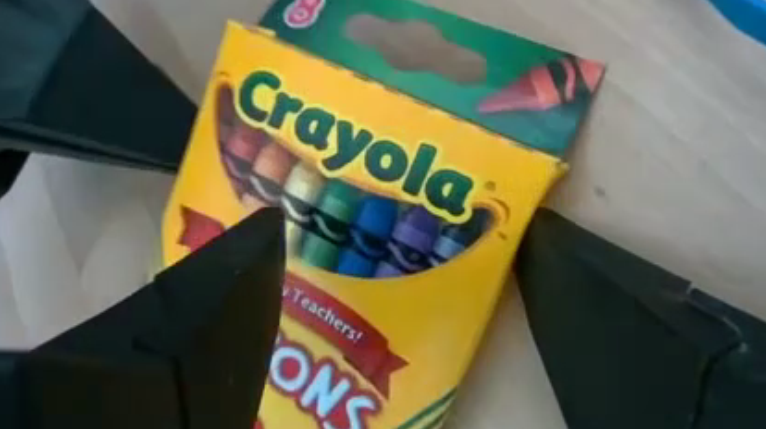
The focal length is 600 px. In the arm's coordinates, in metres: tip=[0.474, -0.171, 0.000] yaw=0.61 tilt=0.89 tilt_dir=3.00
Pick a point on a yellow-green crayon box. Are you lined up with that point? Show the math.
Yellow-green crayon box: at (389, 115)
Where the gripper would land, going straight down: (399, 236)
Gap right in the image ≈ 0.009 m
Gap up in the image ≈ 0.020 m
Image right, in the arm's axes = (cos(yaw), sin(yaw)) = (cos(0.61), sin(0.61)) = (0.820, 0.573)
Image up, in the arm's axes = (-sin(yaw), cos(yaw)) = (-0.573, 0.820)
Move = gap right * image right + gap up * image up = 0.009 * (0.820, 0.573) + 0.020 * (-0.573, 0.820) = (-0.004, 0.022) m
New position = tip + move = (0.474, -0.171) + (-0.004, 0.022) = (0.470, -0.149) m
Distance to move = sqrt((-0.004)^2 + 0.022^2) = 0.022 m
Lined up (within 0.02 m)? 0.022 >= 0.02, so no
